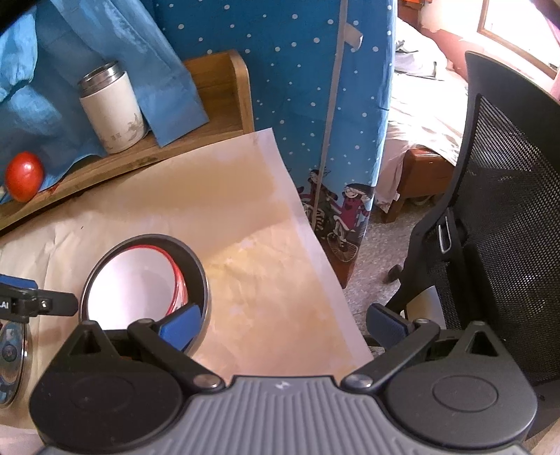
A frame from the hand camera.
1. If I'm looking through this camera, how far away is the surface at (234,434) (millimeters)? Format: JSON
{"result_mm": 38}
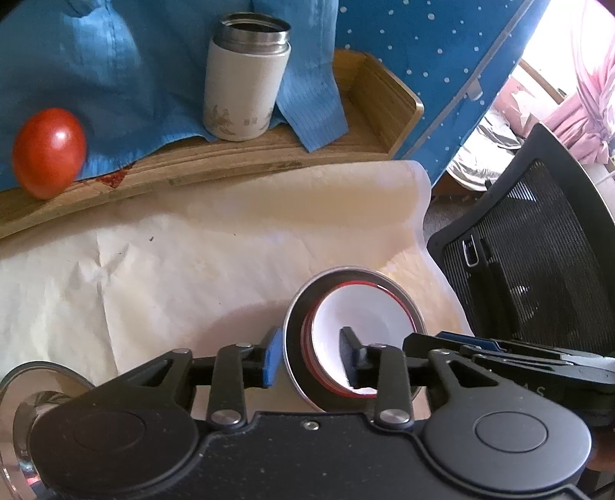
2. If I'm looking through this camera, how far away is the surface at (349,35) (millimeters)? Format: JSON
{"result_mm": 248}
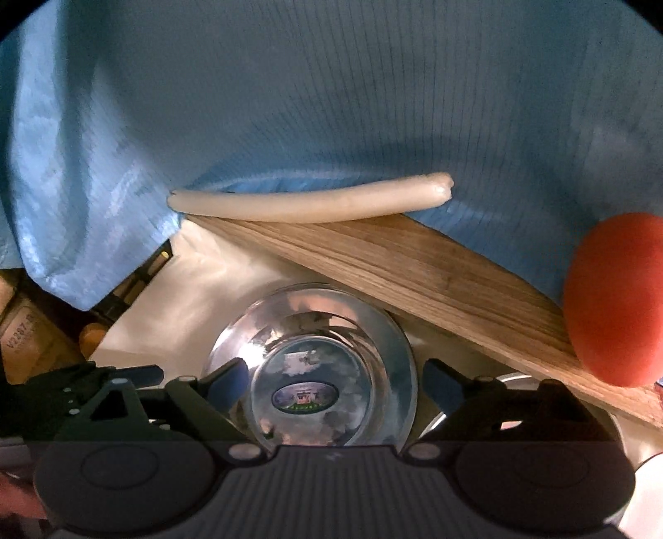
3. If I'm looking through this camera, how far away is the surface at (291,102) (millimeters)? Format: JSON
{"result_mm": 166}
